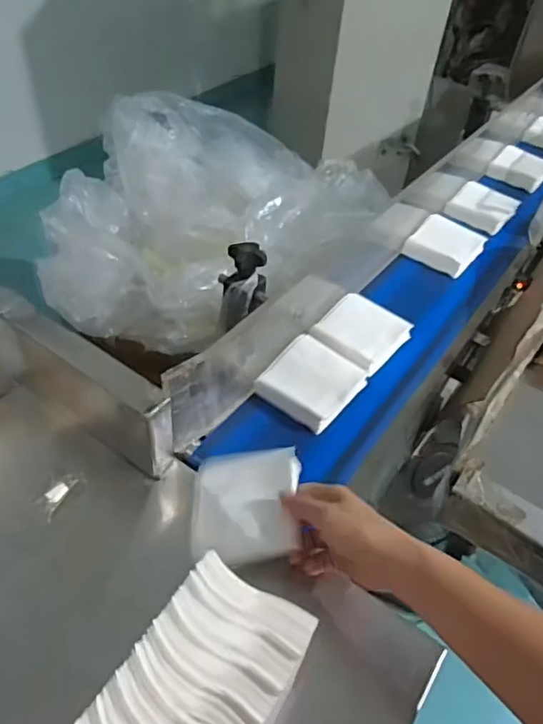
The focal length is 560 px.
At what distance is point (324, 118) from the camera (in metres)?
1.658

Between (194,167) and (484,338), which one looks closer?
(484,338)

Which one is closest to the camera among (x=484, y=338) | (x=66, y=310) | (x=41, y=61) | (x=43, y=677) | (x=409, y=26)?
(x=43, y=677)

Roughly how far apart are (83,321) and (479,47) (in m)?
2.308

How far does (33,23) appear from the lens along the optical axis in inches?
88.84

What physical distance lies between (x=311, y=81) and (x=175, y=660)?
162.3cm

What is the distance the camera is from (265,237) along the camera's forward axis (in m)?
0.999

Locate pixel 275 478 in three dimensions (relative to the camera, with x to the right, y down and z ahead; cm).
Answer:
(0.4, 10.6, 51.3)

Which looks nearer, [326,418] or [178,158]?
[326,418]

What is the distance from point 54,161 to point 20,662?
2607mm

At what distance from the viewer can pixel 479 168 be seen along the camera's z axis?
3.446 ft

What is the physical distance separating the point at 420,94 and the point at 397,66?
0.353 ft

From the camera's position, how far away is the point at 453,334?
0.736m

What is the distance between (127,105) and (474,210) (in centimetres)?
76.5

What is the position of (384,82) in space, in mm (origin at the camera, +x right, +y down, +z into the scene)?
(323, -797, 1609)

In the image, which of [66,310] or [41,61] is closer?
[66,310]

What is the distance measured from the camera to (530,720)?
1.167 feet

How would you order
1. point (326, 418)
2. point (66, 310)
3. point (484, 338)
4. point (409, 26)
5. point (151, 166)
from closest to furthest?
point (326, 418)
point (484, 338)
point (66, 310)
point (151, 166)
point (409, 26)

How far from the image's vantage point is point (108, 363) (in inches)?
20.80

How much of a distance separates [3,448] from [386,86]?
149.0cm

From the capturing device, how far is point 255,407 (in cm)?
62.5

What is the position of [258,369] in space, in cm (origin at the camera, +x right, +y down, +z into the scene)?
(-1.4, 0.8, 62.9)

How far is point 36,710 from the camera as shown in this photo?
0.446m
